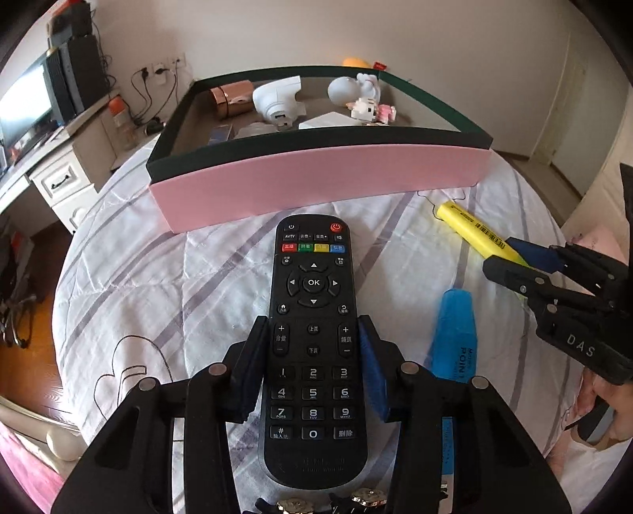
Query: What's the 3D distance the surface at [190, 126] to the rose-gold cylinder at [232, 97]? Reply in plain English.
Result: 2.5 inches
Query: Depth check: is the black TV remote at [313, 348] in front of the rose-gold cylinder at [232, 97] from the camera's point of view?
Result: Yes.
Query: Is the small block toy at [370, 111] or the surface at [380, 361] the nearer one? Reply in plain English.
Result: The surface at [380, 361] is closer.
